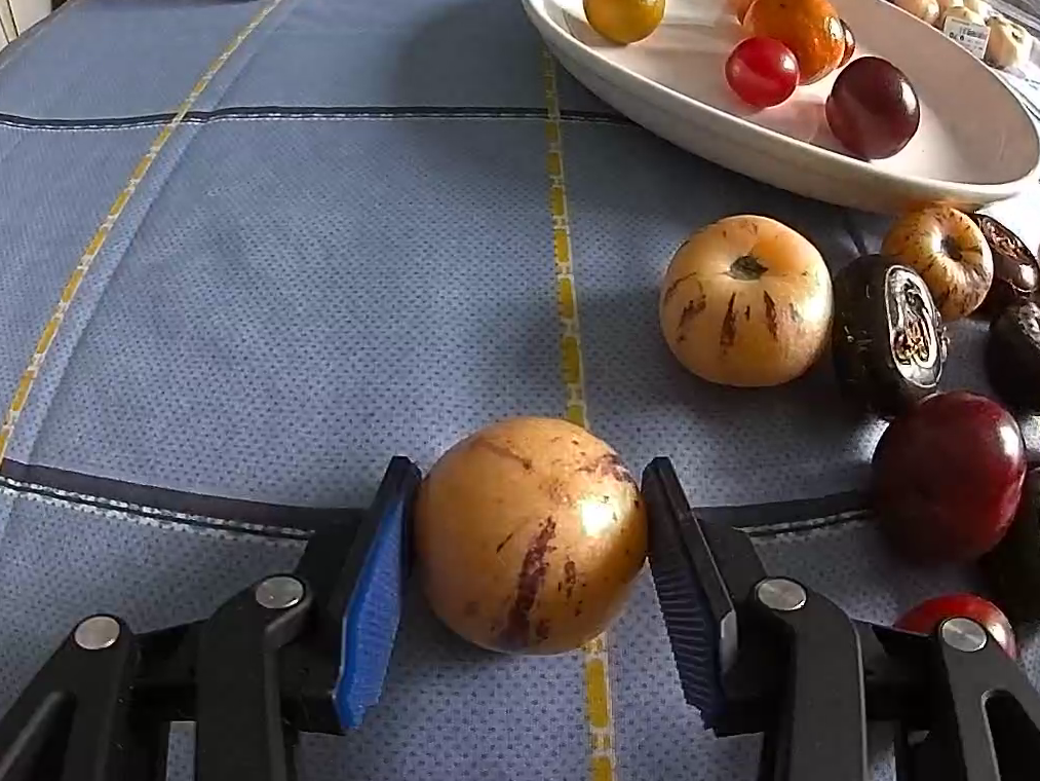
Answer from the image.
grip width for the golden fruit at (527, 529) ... 4.0 cm.
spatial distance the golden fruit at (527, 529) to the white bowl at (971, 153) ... 27.5 cm.
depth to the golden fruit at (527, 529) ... 9.6 cm.
